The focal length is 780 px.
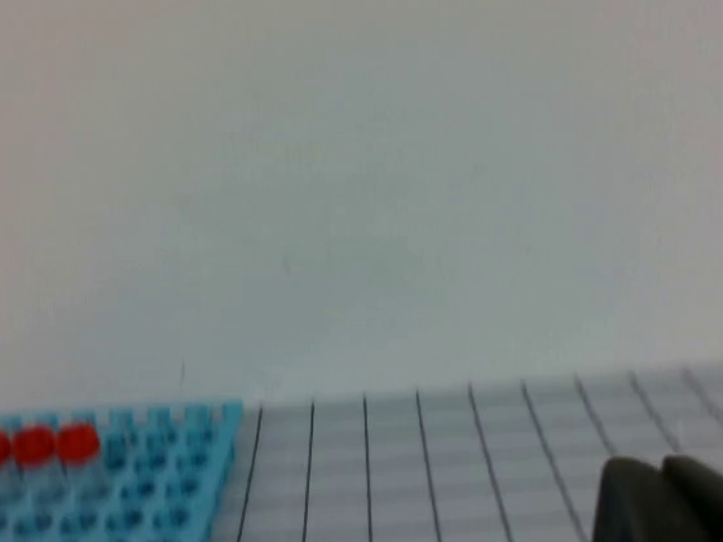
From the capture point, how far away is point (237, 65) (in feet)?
2.081

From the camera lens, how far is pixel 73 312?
71.3 cm

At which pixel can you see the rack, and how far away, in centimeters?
(88, 507), 58.8 centimeters

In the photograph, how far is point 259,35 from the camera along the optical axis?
62.7 centimetres

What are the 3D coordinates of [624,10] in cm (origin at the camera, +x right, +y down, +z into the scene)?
(20.3, -20.2, 62.7)

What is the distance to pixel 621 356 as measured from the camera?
73.7 cm

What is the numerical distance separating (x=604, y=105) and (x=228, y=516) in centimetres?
44.7

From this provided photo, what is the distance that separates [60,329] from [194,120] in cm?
23.8

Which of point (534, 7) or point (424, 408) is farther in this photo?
point (424, 408)

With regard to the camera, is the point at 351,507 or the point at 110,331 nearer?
the point at 351,507

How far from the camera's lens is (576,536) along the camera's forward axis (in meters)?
0.558

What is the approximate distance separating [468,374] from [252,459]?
21.9 cm

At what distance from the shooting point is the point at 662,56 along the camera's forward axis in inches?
25.14

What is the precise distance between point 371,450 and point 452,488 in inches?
3.30

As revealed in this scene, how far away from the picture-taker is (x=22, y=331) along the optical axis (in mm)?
719

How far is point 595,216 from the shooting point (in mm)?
685

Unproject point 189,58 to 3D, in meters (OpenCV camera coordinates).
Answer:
(-0.138, -0.171, 0.632)
